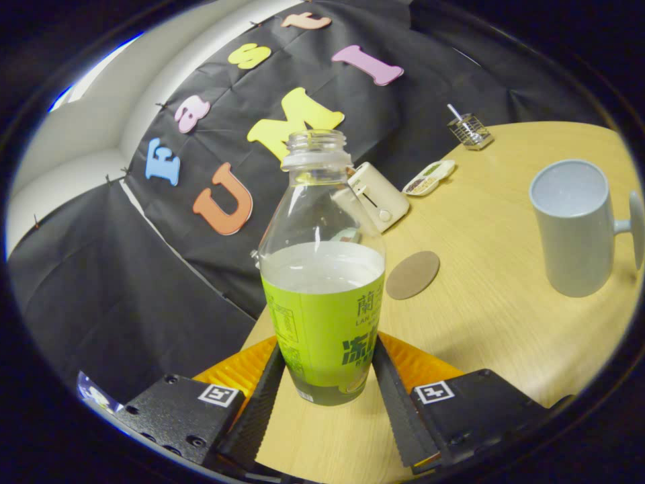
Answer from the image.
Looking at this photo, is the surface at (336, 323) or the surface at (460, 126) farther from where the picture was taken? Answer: surface at (460, 126)
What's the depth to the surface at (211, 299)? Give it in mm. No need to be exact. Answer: 926
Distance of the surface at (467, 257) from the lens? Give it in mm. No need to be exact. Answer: 248
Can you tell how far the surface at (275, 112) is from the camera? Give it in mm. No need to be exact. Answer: 682
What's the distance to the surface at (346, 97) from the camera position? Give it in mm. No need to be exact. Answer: 608
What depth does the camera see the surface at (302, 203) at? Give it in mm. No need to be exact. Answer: 86
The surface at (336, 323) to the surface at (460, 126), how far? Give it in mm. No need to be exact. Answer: 669
